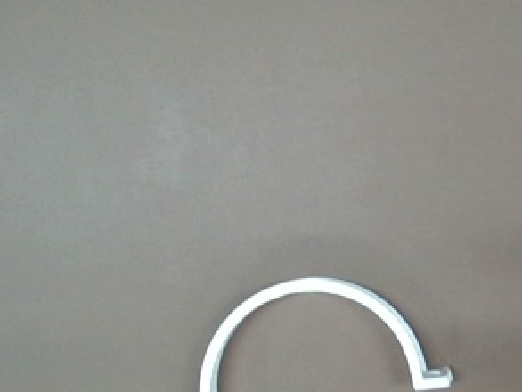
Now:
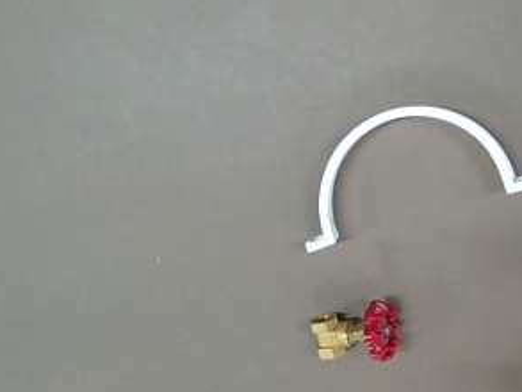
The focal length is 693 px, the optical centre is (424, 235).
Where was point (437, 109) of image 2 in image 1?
[349, 286]
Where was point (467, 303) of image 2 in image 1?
out of view
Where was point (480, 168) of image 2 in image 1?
[388, 356]
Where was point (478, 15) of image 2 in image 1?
[407, 192]
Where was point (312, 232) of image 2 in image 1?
out of view
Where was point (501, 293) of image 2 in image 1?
out of view
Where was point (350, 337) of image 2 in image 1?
out of view
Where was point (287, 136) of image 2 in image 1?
[179, 290]
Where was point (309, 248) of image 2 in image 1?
out of view
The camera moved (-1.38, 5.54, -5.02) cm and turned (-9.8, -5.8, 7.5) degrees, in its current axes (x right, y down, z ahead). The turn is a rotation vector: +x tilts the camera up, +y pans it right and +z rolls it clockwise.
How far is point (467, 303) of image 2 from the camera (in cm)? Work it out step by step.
Match in image 1: out of view, so can't triangulate
Depth by eye: about 60.2 cm
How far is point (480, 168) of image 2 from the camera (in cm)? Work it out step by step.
Match in image 1: (388, 356)
Lens distortion: small
Without the rotation = (388, 356) rotated by (9.8, 5.8, -7.5) degrees = (466, 236)
Parallax in y = 236 - 168 = 68 px
Pixels from centre = 236 - 235 = 1 px
Depth = (focal length * move down - pixels from centre * move ahead) / parallax = (693 * 5.54 - 1 * (-5.02)) / 68 = (3839.22 - (-5.02)) / 68 = 3844.24 / 68 = 56.5 cm
